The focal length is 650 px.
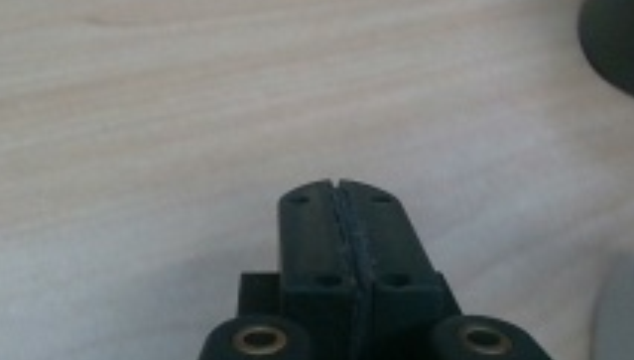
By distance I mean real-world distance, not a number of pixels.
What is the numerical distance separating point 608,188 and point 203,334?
0.369ft

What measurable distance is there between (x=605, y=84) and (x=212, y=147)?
4.64 inches

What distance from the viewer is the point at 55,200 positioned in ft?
0.502

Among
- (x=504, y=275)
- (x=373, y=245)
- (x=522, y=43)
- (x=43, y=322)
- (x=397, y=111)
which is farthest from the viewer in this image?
(x=522, y=43)

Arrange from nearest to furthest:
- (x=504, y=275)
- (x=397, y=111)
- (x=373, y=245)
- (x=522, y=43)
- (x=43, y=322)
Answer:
(x=373, y=245) < (x=43, y=322) < (x=504, y=275) < (x=397, y=111) < (x=522, y=43)

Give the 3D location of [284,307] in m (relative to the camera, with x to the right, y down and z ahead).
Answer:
(-0.004, 0.016, 0.080)

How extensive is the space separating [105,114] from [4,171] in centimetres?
3.0

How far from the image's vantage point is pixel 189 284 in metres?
0.146

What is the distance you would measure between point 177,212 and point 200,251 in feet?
0.040

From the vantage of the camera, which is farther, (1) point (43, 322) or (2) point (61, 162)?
(2) point (61, 162)

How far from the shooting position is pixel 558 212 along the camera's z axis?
0.170 m

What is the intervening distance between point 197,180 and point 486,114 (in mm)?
83

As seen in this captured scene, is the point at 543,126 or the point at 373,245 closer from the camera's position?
the point at 373,245

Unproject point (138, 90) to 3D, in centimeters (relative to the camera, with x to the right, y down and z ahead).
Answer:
(-4.9, -2.4, 17.5)

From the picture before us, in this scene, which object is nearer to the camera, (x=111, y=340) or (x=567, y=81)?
(x=111, y=340)

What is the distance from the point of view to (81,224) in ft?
0.494

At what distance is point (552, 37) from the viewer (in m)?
0.206

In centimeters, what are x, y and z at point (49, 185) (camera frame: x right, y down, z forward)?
(-6.6, 0.2, 15.5)

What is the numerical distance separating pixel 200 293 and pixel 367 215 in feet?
0.197

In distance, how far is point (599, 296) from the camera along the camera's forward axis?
0.157 m

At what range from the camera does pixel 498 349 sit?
0.241 feet

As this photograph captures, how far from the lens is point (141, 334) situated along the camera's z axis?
0.138m

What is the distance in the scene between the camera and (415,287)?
8.0 cm
